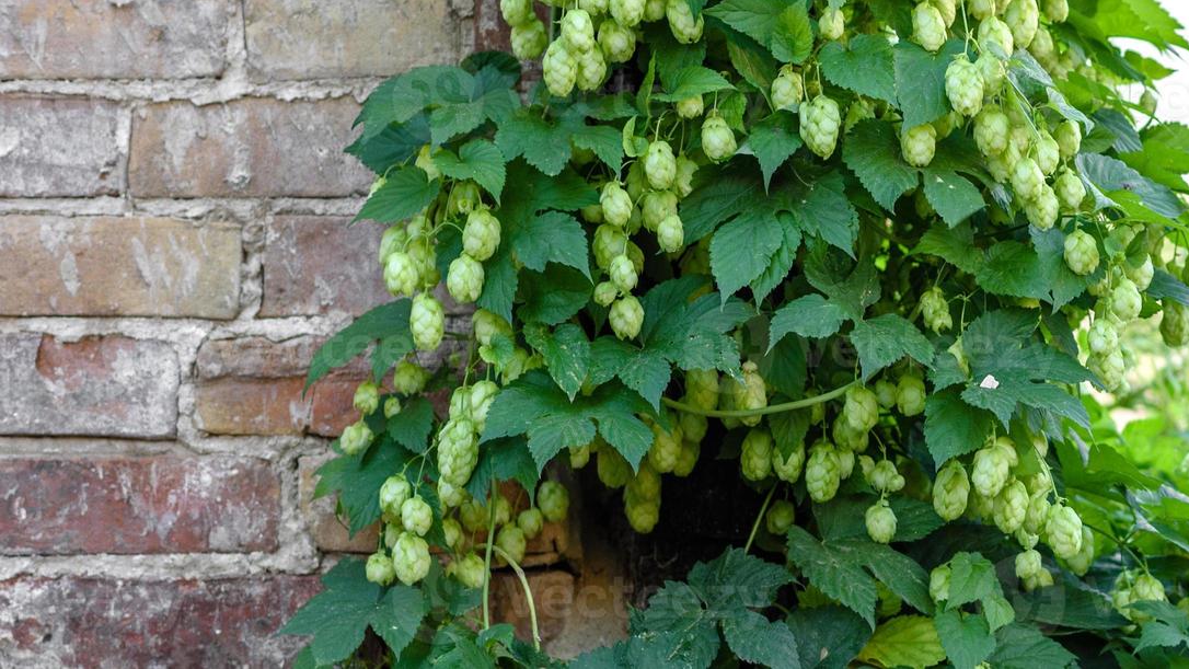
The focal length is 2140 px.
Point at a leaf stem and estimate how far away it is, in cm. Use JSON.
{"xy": [759, 411], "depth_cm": 126.9}
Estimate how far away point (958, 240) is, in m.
1.276
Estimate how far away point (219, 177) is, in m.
1.366
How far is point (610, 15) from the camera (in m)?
1.245
